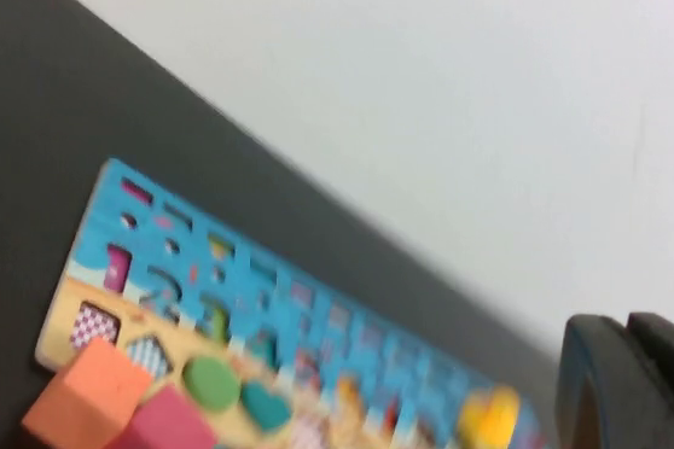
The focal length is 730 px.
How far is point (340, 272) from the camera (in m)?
0.626
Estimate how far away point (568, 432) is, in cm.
11.1
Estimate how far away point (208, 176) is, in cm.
58.7
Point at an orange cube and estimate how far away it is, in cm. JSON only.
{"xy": [88, 403], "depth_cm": 32.7}
